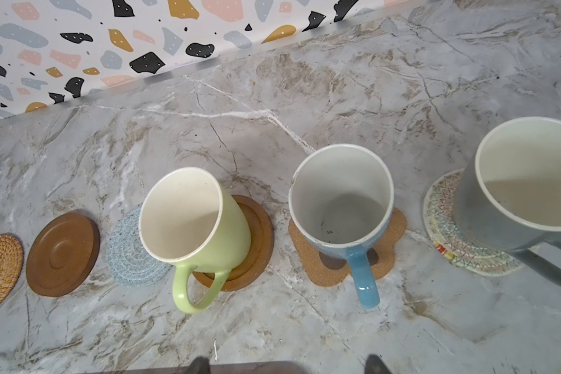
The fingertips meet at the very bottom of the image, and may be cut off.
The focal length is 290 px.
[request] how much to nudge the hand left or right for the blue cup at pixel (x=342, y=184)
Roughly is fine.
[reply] Right by 6 cm.
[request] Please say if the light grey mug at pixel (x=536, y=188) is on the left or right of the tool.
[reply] Right.
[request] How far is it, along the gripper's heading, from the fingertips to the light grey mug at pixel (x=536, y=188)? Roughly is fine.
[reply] ~16 cm.
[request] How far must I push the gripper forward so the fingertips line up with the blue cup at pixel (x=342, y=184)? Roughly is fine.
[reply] ~20 cm.
